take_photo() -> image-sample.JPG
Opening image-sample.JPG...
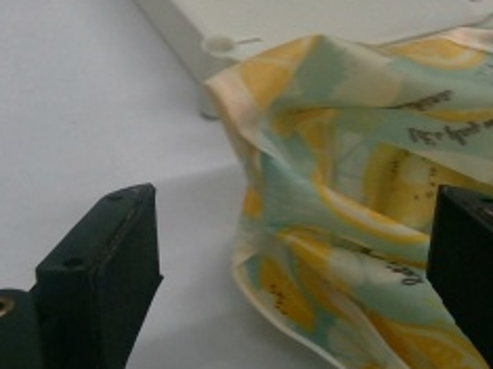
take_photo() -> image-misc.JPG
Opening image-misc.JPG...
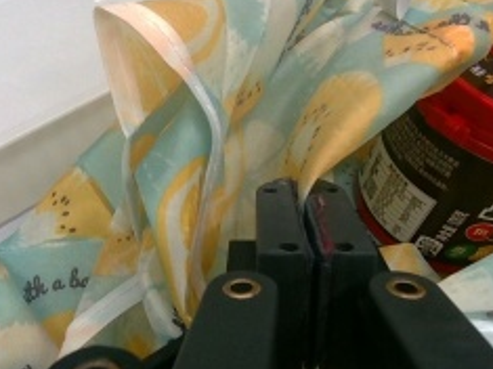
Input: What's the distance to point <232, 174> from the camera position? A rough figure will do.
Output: 12 centimeters
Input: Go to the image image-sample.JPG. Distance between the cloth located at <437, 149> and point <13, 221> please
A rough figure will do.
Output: 16 centimeters
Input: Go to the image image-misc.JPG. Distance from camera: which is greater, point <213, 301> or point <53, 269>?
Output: Point <53, 269>
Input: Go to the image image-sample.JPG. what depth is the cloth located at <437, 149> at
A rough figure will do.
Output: 14 centimeters
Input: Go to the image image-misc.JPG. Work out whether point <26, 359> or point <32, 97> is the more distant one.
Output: Point <32, 97>
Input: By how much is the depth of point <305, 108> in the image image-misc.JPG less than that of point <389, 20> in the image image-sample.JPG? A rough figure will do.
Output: 19 centimeters
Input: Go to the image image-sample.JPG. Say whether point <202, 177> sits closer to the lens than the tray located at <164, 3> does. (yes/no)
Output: Yes
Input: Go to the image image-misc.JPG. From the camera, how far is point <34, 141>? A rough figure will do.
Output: 14 centimeters
